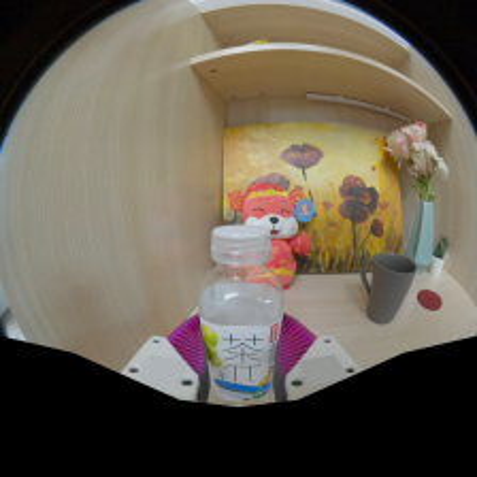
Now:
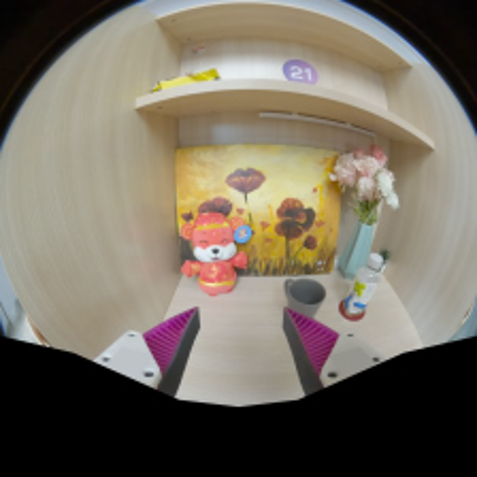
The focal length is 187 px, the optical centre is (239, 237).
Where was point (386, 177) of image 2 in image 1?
[431, 148]
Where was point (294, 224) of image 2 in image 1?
[359, 205]
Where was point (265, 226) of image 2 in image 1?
[327, 207]
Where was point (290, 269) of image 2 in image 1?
[358, 262]
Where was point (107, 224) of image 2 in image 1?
[141, 133]
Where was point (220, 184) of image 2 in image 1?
[274, 160]
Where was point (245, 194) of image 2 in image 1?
[303, 170]
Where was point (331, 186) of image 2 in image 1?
[387, 164]
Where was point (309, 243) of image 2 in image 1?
[376, 229]
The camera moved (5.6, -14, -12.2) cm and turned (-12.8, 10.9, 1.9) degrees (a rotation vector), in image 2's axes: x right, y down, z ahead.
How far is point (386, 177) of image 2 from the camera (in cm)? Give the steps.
In image 1: (431, 148)
Lens distortion: too large to triangulate
Estimated depth: about 36.5 cm
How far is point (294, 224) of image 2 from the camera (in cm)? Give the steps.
In image 1: (359, 205)
Lens distortion: too large to triangulate
Estimated depth: about 53.0 cm
